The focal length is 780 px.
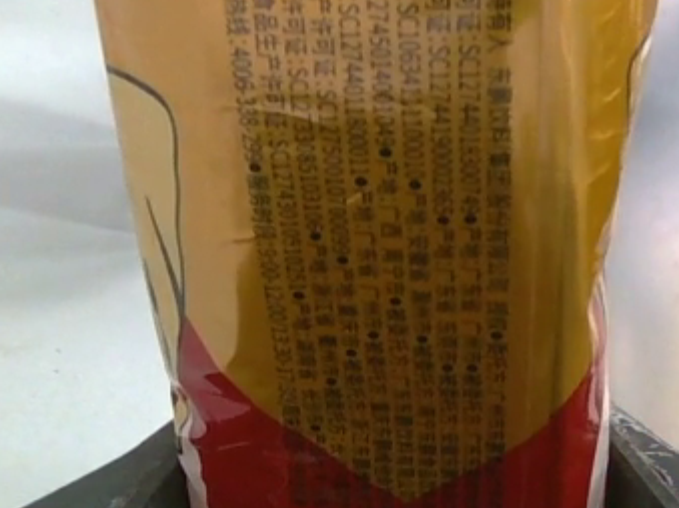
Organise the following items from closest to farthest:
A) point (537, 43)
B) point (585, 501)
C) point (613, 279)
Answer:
point (537, 43), point (585, 501), point (613, 279)

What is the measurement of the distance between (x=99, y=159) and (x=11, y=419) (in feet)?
0.490

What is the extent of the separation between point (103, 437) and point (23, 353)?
5.7cm

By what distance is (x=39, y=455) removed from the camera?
0.361 metres

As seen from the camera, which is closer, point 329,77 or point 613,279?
point 329,77

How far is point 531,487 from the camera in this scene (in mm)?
92

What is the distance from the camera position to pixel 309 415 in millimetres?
92

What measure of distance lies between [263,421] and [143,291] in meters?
0.329

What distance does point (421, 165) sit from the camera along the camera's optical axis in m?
0.081

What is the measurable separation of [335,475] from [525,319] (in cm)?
3.0

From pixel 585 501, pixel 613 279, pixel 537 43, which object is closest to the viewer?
pixel 537 43

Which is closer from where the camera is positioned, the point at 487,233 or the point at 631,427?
the point at 487,233

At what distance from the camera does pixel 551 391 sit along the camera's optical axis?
0.288 feet

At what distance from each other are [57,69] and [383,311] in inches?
16.91

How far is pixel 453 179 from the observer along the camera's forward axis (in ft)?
0.264

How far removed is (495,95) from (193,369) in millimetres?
48

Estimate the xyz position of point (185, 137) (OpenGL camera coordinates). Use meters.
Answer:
(-0.016, 0.012, -0.085)

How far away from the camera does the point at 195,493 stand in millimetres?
103

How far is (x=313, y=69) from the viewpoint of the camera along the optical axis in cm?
8.0

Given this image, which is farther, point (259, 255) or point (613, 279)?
point (613, 279)

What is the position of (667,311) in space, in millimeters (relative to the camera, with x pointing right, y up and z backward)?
(202, -35, -463)

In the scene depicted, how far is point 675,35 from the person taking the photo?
1.941 feet

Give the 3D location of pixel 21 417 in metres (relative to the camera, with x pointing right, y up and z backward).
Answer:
(-0.145, -0.075, -0.369)
